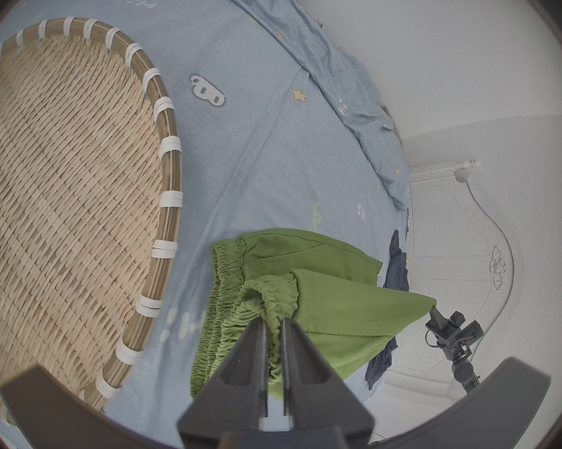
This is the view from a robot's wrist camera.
- the surface at (x=390, y=121) camera depth: 57.0 cm
- the surface at (x=172, y=197) distance from viewpoint: 7.6 cm
- the surface at (x=376, y=164) camera range: 54.1 cm
- extra camera distance the surface at (x=220, y=112) compared to the surface at (x=132, y=118): 8.7 cm
